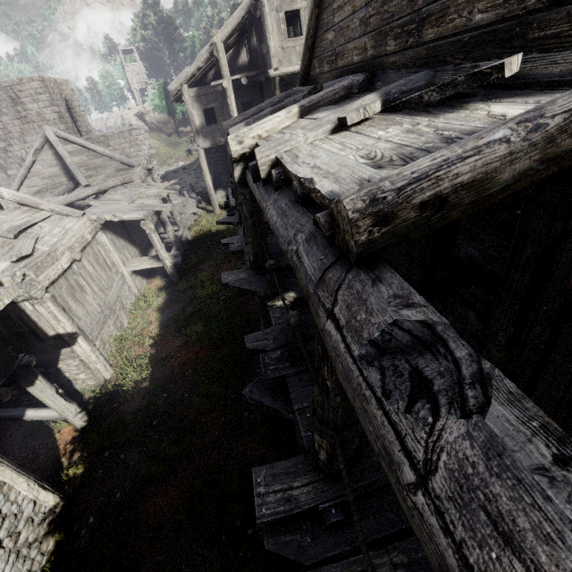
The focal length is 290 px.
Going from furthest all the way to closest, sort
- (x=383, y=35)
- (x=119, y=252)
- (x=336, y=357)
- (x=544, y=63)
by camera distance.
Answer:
(x=119, y=252) → (x=383, y=35) → (x=544, y=63) → (x=336, y=357)

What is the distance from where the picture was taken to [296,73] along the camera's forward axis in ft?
47.2

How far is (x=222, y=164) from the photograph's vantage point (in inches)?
842

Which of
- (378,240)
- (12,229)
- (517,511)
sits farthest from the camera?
(12,229)

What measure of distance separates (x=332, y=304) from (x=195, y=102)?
65.9 ft

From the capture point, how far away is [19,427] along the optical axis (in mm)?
10414

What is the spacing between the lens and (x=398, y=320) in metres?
1.30

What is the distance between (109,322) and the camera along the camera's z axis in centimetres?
1190

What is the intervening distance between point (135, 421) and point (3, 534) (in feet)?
9.90

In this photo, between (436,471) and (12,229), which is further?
(12,229)

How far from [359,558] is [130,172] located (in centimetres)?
2164

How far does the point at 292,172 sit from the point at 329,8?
18.2 feet

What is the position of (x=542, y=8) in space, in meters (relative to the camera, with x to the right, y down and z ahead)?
(2.03, -2.19, 2.26)

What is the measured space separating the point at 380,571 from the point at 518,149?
3.26 m

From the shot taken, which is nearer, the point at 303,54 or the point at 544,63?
the point at 544,63

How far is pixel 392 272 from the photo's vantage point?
64.6 inches

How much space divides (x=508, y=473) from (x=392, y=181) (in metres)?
1.38

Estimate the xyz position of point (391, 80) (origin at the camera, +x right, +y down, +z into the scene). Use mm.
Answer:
(1518, -2964, 4133)

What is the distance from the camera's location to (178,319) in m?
12.0

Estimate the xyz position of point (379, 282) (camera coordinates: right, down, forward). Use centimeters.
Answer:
(51, -2, 156)

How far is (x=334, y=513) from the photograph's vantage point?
2680 millimetres

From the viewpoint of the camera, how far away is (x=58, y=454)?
8.69 m

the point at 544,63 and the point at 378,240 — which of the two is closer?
the point at 378,240
